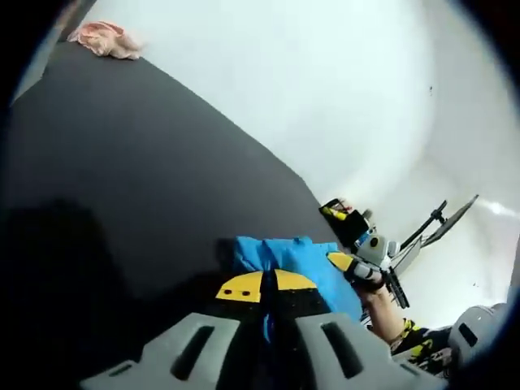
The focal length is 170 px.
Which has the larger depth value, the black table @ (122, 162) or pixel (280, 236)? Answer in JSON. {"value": "pixel (280, 236)"}
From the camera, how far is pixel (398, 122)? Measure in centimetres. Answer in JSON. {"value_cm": 91.3}
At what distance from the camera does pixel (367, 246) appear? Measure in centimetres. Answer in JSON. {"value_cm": 31.3}
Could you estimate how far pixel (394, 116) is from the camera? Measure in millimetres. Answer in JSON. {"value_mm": 847}
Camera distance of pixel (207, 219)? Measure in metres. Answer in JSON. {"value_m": 0.155}
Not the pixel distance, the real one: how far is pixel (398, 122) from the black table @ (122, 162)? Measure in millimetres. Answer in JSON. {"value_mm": 1504}
